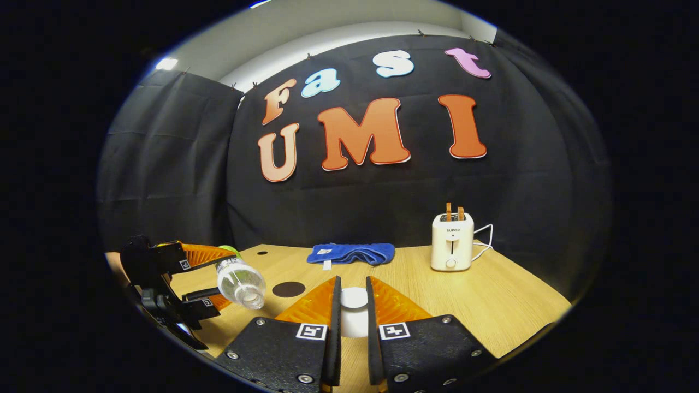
Along the camera's viewing axis, the dark round coaster at x=288, y=289 is 38.8cm out.
Straight-line distance, the dark round coaster at x=288, y=289 to the folded blue cloth at x=350, y=253: 25.6cm.
Looking through the camera, the folded blue cloth at x=350, y=253 is about 57.1cm away.
The estimated depth of pixel x=279, y=219 from the camera is 79.9cm.
Judging by eye, the toaster at x=451, y=241 is 36.1cm from the camera.
The range from the camera to the teacup lid at x=354, y=310 is 10.1cm.
In the comparison between pixel x=398, y=134 and pixel x=348, y=206, the closer to the camera is pixel x=398, y=134.
